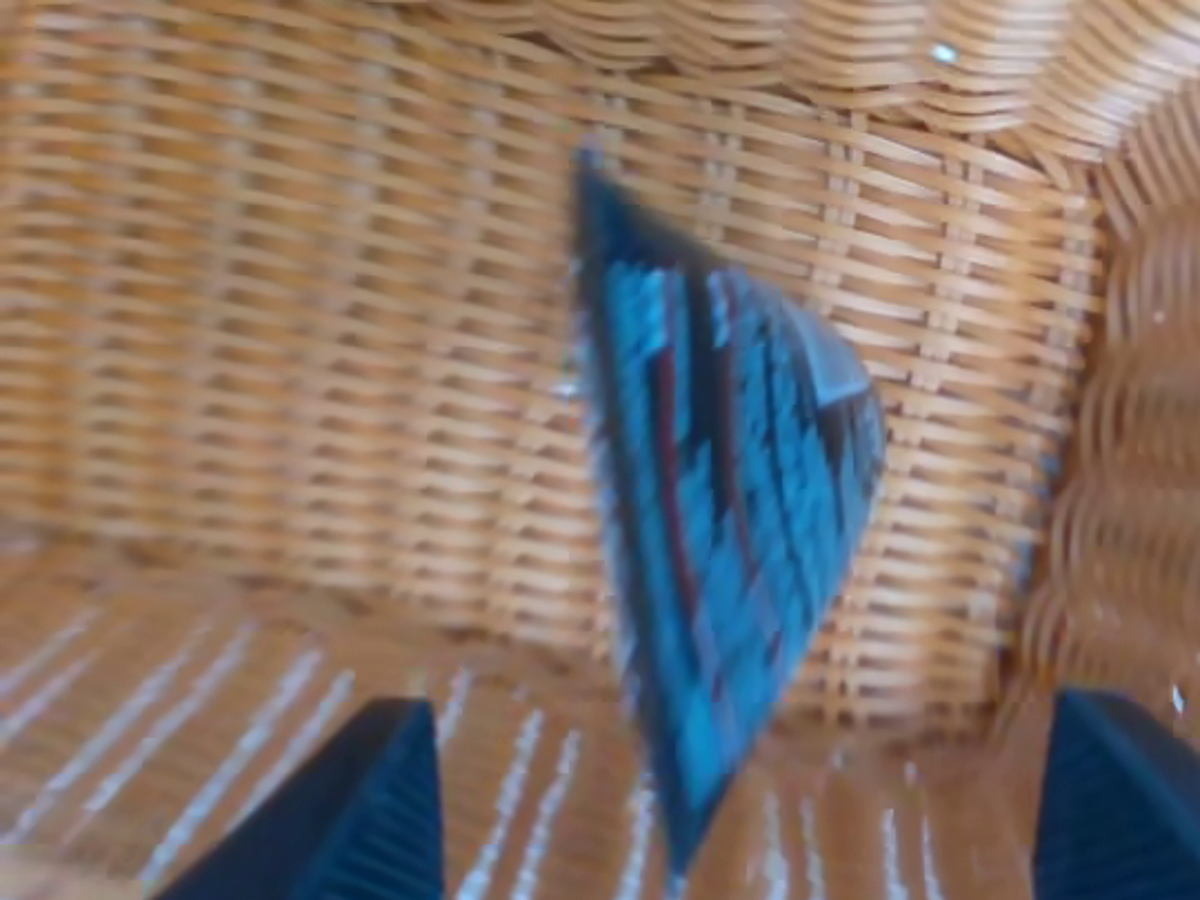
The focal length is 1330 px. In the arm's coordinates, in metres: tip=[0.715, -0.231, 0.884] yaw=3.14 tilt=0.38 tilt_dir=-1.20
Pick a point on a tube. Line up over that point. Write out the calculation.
Tube: pixel (725, 518)
Spot straight below the gripper: (801, 681)
Error right in the picture ≈ -0.009 m
Error up in the picture ≈ 0.022 m
Picture right, in the arm's axes = (cos(yaw), sin(yaw)) = (cos(3.14), sin(3.14)) = (-1.000, 0.002)
Picture up, in the arm's axes = (-sin(yaw), cos(yaw)) = (-0.002, -1.000)
Move = error right × picture right + error up × picture up = -0.009 × (-1.000, 0.002) + 0.022 × (-0.002, -1.000) = (0.009, -0.022) m
Goal = tip + move = (0.715, -0.231) + (0.009, -0.022) = (0.724, -0.253) m
Length of the move = √(0.009² + (-0.022)²) = 0.024 m
Lined up to begin with (within 0.02 m)? 0.024 ≥ 0.02, so no
